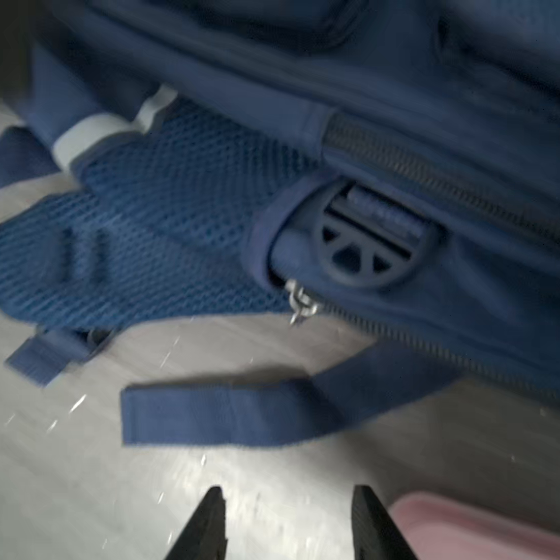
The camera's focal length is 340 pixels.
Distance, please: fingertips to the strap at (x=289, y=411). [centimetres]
Around 4.7 centimetres
